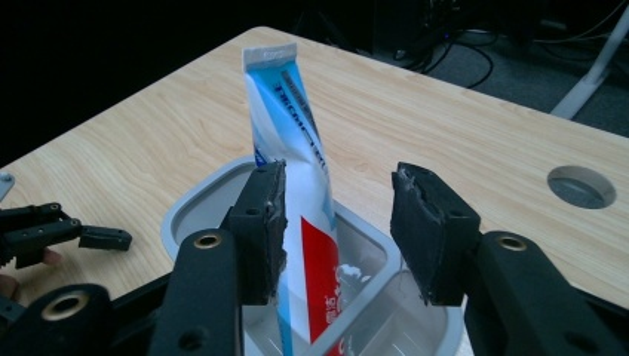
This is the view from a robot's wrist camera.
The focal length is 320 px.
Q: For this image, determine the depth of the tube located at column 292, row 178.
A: The tube located at column 292, row 178 sits 13.7 cm from the camera.
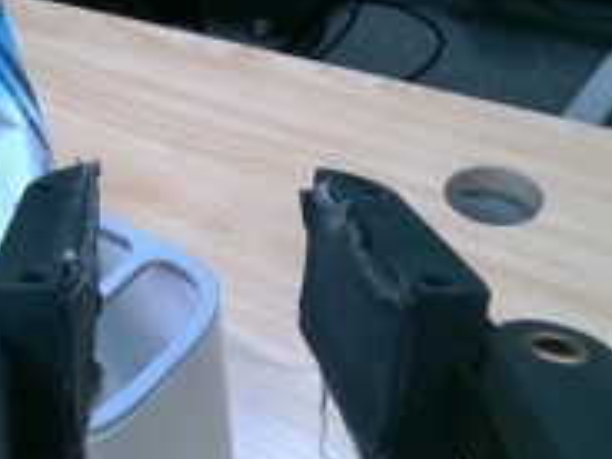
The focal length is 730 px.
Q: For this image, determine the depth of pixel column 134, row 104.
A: Pixel column 134, row 104 sits 50.0 cm from the camera.
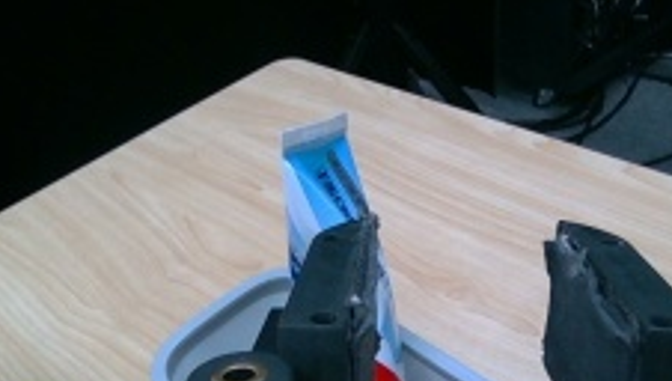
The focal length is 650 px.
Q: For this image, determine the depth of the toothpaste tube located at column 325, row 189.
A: The toothpaste tube located at column 325, row 189 sits 20.6 cm from the camera.
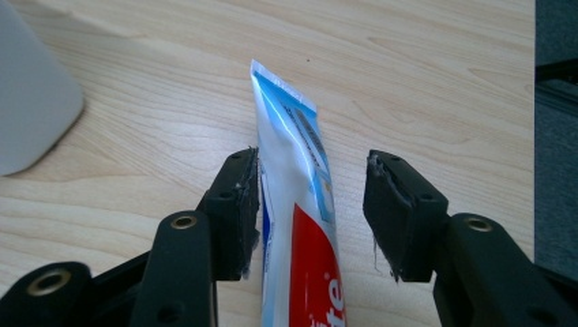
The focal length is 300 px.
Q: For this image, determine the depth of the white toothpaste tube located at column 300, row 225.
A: The white toothpaste tube located at column 300, row 225 sits 10.0 cm from the camera.
